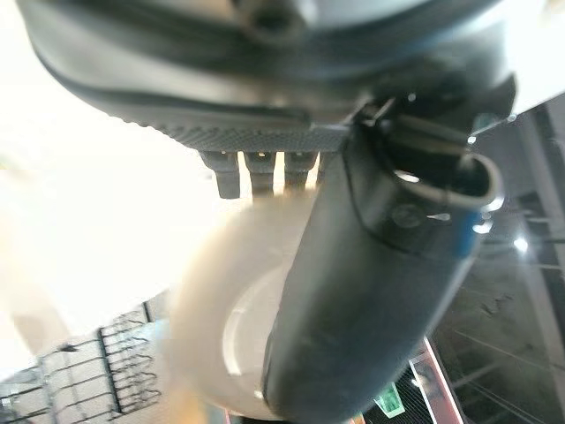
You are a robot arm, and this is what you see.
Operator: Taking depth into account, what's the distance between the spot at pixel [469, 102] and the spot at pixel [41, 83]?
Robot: roughly 303 mm
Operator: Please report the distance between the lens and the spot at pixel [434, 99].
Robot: The spot at pixel [434, 99] sits about 51 mm away.
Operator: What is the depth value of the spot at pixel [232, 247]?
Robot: 149 mm or so.
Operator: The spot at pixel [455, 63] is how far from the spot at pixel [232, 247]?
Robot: They're about 127 mm apart.
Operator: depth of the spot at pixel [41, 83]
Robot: It's 216 mm away.
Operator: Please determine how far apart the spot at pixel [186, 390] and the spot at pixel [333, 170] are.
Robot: 181 mm
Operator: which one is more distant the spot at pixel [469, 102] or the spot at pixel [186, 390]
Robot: That would be the spot at pixel [186, 390].
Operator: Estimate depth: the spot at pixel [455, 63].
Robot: I'd say 46 mm.
